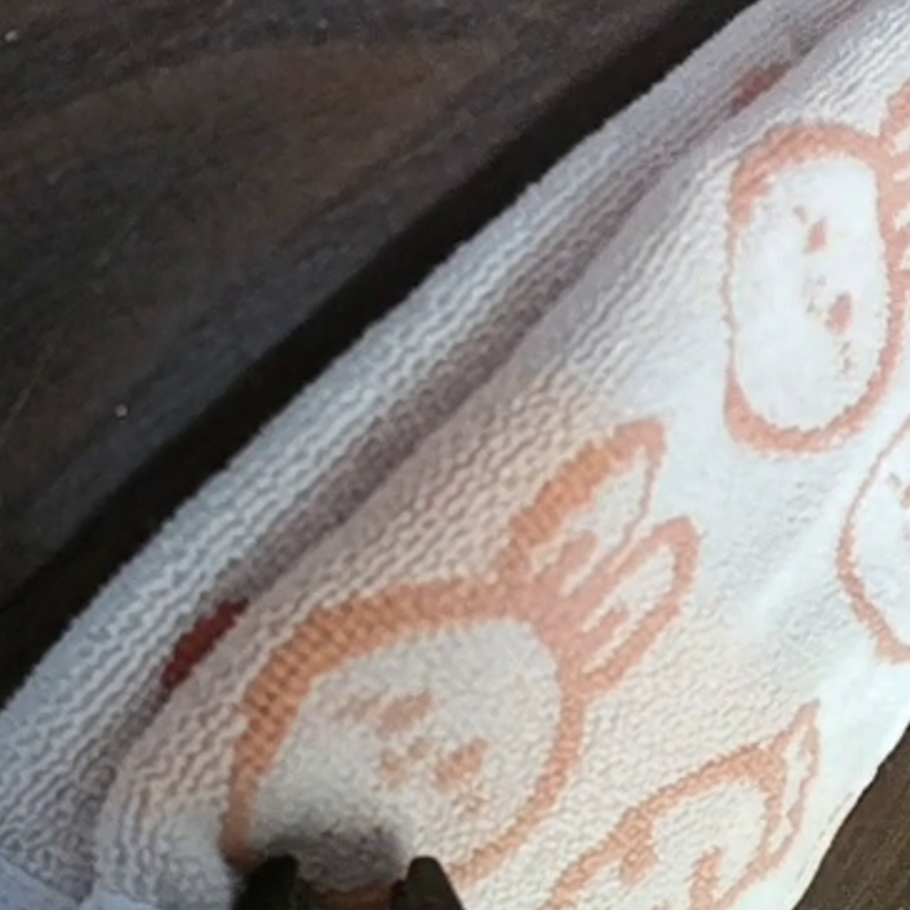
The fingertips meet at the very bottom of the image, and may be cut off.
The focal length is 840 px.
How far do the arm's fingertips sit from the towel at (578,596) in cm? No need to be exact. Just the number.
=> 5
